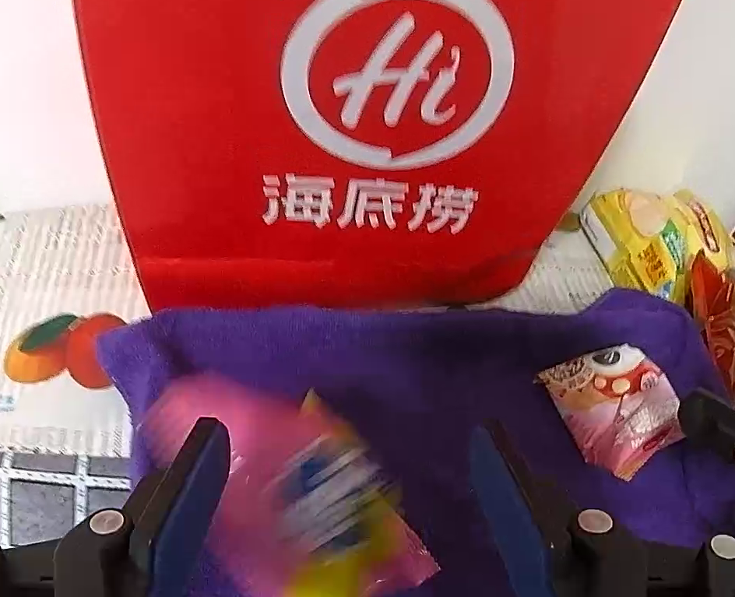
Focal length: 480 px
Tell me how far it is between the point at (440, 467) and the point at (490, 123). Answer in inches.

6.4 inches

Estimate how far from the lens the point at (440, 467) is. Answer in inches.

8.9 inches

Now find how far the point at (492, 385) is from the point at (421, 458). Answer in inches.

2.4 inches

